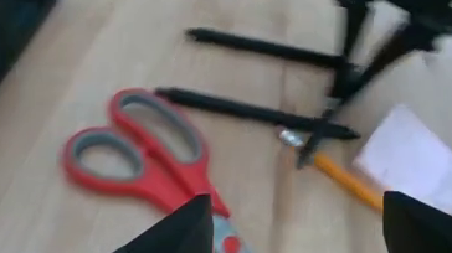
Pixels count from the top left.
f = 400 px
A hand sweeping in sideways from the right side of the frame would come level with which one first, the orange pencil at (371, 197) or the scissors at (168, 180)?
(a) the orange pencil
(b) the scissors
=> a
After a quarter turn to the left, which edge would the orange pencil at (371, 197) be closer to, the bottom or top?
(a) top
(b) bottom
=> a
